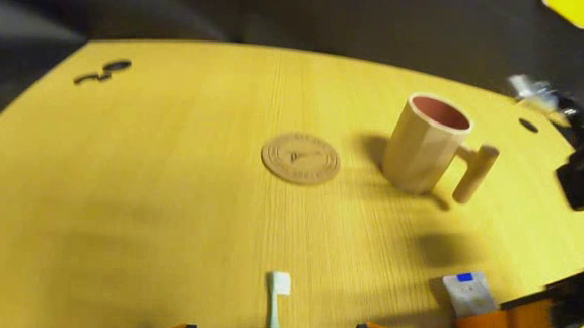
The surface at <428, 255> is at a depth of 282 mm.
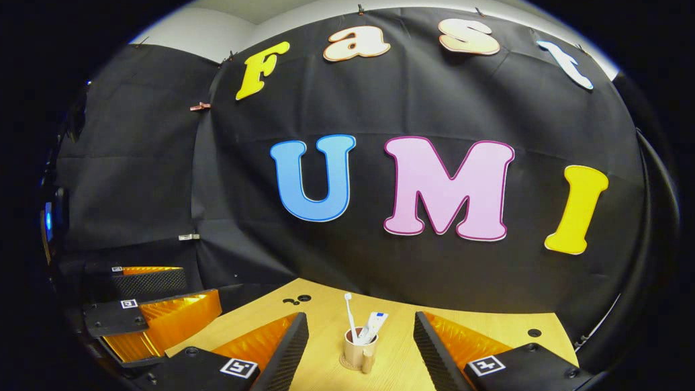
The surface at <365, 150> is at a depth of 608 mm.
